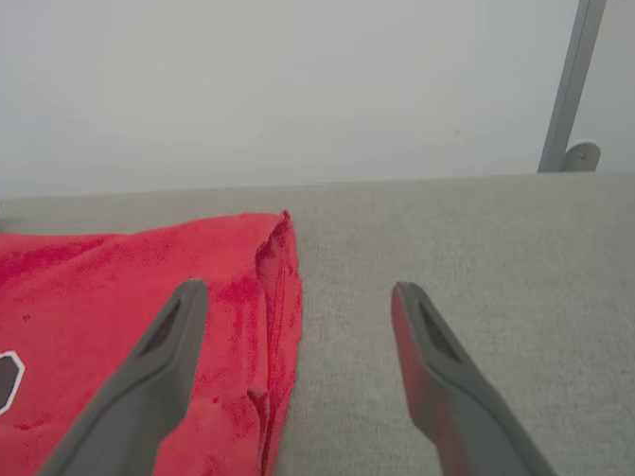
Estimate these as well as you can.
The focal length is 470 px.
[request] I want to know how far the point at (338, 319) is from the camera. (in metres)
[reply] About 0.270 metres from the camera.
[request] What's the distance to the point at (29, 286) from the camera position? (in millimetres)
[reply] The depth is 294 millimetres.
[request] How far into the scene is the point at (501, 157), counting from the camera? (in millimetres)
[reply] Around 559 millimetres.
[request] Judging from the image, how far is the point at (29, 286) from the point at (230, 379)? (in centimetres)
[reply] Somewhere around 15.8 centimetres.
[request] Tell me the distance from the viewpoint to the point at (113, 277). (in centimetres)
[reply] Close to 29.8 centimetres.
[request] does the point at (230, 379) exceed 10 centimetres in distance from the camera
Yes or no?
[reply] Yes
